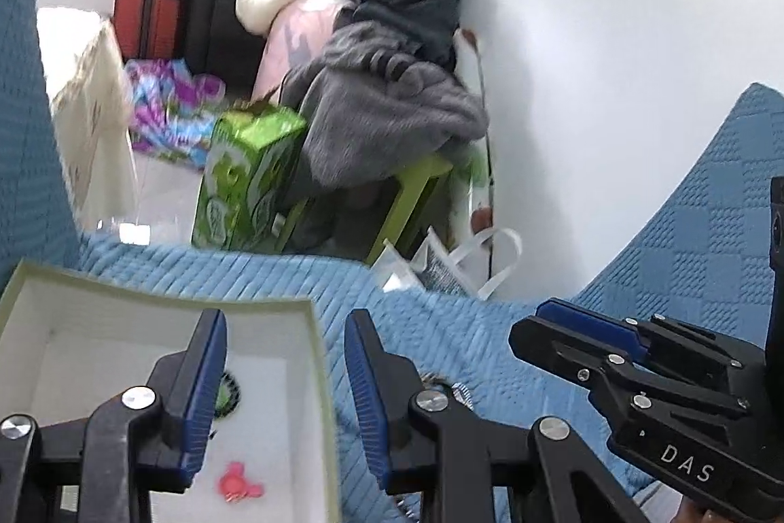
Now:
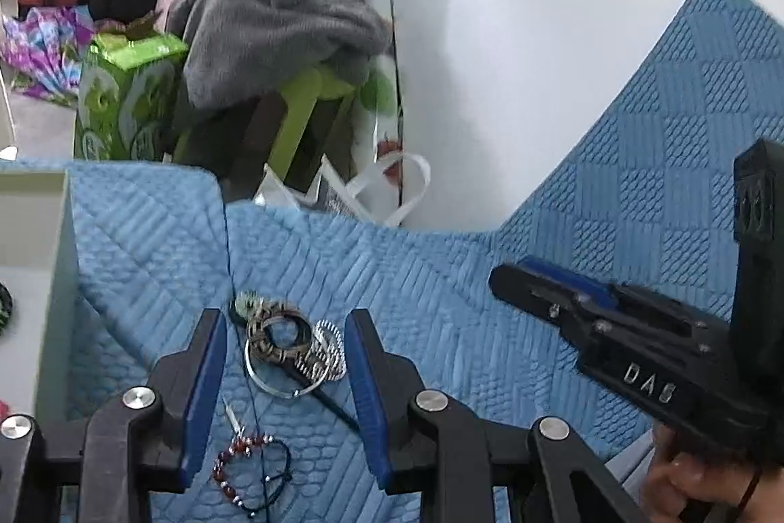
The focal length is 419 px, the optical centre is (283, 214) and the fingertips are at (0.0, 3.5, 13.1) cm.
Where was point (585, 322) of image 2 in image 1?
[617, 390]
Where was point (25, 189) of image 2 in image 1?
[264, 310]
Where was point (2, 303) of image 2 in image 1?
[230, 388]
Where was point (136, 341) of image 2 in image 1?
[349, 420]
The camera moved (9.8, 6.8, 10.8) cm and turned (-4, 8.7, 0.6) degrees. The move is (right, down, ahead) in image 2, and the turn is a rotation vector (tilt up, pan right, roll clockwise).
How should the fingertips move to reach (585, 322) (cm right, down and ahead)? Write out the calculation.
In image 1: (617, 390)
Lens distortion: too large to triangulate
Depth by eye ≈ 12.2 cm
Right of the camera ≈ 11.2 cm
Down from the camera ≈ 4.0 cm
From the fingertips = (right, down, depth) − fingertips = (11.2, 4.0, 12.2) − (0.0, 3.5, 13.1) = (11.2, 0.5, -0.9) cm
Between the fingers? no
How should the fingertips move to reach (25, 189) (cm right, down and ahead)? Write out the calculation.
In image 1: (264, 310)
Lens distortion: too large to triangulate
Depth by eye ≈ 21.1 cm
Right of the camera ≈ -15.1 cm
Down from the camera ≈ -1.4 cm
From the fingertips = (right, down, depth) − fingertips = (-15.1, -1.4, 21.1) − (0.0, 3.5, 13.1) = (-15.1, -4.9, 8.0) cm
Between the fingers? no
